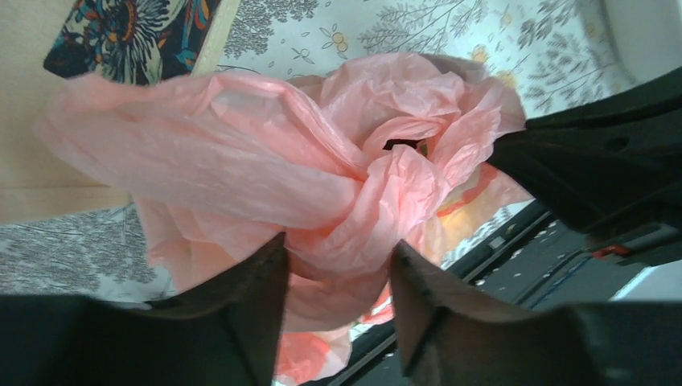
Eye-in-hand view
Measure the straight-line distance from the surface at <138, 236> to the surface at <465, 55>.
32.0 cm

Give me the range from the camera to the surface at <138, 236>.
26.4 cm

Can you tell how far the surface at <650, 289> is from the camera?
39.6 cm

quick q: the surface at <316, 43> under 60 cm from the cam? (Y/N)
Y

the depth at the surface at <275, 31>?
27.8 cm

